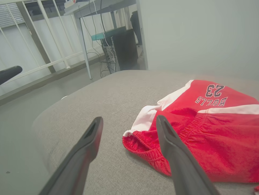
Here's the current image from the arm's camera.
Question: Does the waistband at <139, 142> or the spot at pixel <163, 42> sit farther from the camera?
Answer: the spot at pixel <163, 42>

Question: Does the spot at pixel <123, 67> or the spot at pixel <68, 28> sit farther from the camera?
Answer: the spot at pixel <68, 28>

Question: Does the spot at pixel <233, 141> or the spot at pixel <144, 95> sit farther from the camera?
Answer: the spot at pixel <144, 95>

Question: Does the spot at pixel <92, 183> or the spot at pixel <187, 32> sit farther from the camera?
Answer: the spot at pixel <187, 32>

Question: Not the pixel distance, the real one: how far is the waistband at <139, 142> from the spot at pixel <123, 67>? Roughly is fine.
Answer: approximately 172 centimeters

